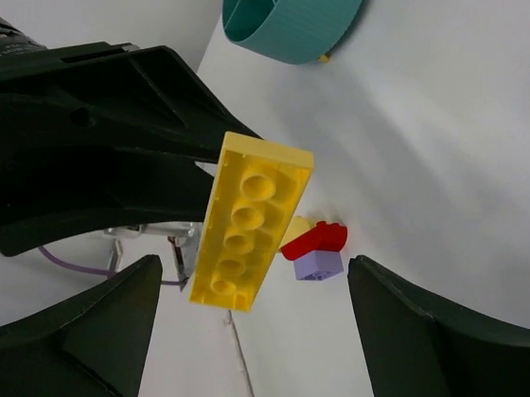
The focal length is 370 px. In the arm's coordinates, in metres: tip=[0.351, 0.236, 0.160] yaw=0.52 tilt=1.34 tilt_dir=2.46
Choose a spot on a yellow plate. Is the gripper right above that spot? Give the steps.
Yellow plate: pixel (250, 221)
Where the gripper would land: (475, 280)
Offset right in the picture ~ 0.005 m, ignoring height (the point only appears left of the landing spot because of the viewpoint)
Offset up in the picture ~ 0.015 m
Picture right, in the arm's axes = (cos(yaw), sin(yaw)) = (cos(0.52), sin(0.52)) = (0.868, 0.497)
Picture up, in the arm's axes = (-sin(yaw), cos(yaw)) = (-0.497, 0.868)
Move = offset right * picture right + offset up * picture up = 0.005 * (0.868, 0.497) + 0.015 * (-0.497, 0.868) = (-0.003, 0.016) m
Goal = tip + move = (0.351, 0.236) + (-0.003, 0.016) = (0.348, 0.252) m
Length of the move = sqrt((-0.003)**2 + 0.016**2) = 0.016 m
Lined up (within 0.02 m)? 0.016 < 0.02, so yes
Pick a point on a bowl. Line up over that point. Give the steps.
Bowl: pixel (292, 20)
Where the gripper would land: (475, 280)
Offset right in the picture ~ -0.081 m
Offset up in the picture ~ 0.232 m
Picture right, in the arm's axes = (cos(yaw), sin(yaw)) = (cos(0.52), sin(0.52)) = (0.868, 0.497)
Picture up, in the arm's axes = (-sin(yaw), cos(yaw)) = (-0.497, 0.868)
Move = offset right * picture right + offset up * picture up = -0.081 * (0.868, 0.497) + 0.232 * (-0.497, 0.868) = (-0.186, 0.161) m
Goal = tip + move = (0.351, 0.236) + (-0.186, 0.161) = (0.165, 0.397) m
Length of the move = sqrt((-0.186)**2 + 0.161**2) = 0.246 m
Lined up before the move (within 0.02 m)? 0.246 >= 0.02, so no
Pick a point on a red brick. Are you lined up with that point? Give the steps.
Red brick: pixel (316, 239)
Where the gripper would land: (475, 280)
Offset right in the picture ~ -0.118 m
Offset up in the picture ~ 0.046 m
Picture right, in the arm's axes = (cos(yaw), sin(yaw)) = (cos(0.52), sin(0.52)) = (0.868, 0.497)
Picture up, in the arm's axes = (-sin(yaw), cos(yaw)) = (-0.497, 0.868)
Move = offset right * picture right + offset up * picture up = -0.118 * (0.868, 0.497) + 0.046 * (-0.497, 0.868) = (-0.125, -0.019) m
Goal = tip + move = (0.351, 0.236) + (-0.125, -0.019) = (0.226, 0.217) m
Length of the move = sqrt((-0.125)**2 + (-0.019)**2) = 0.126 m
Lined up (within 0.02 m)? 0.126 >= 0.02, so no
